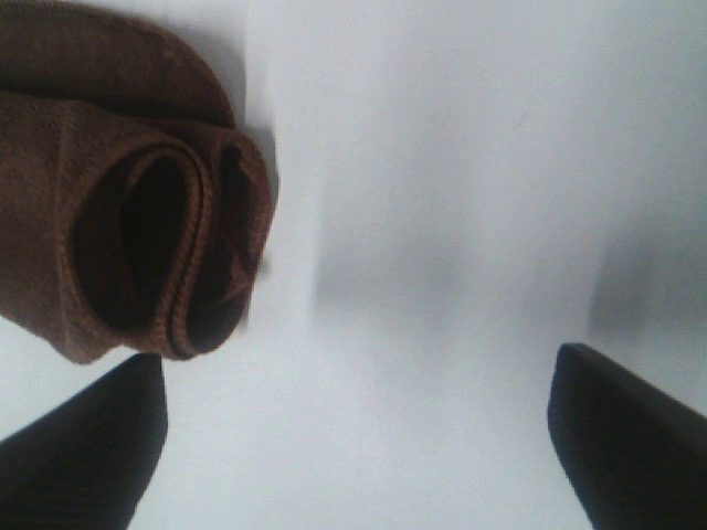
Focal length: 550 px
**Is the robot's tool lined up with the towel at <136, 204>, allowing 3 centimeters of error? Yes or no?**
no

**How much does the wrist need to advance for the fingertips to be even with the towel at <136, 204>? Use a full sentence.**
The forward offset of the towel at <136, 204> from the gripper's fingertips along the gripper's pointing direction is 4.8 centimeters.

